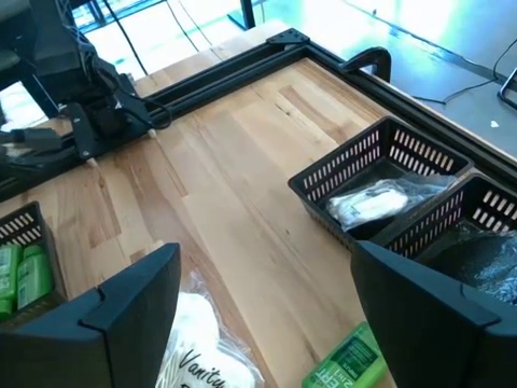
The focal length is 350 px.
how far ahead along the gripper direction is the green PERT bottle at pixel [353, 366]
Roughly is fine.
Estimated 12 centimeters.
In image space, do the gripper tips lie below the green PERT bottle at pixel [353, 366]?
No.
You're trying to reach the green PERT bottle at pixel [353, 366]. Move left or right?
Hmm, right.
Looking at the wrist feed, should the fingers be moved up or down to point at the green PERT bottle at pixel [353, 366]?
That's a move down.
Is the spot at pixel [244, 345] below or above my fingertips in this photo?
In the photo, the spot at pixel [244, 345] is below the fingertips.
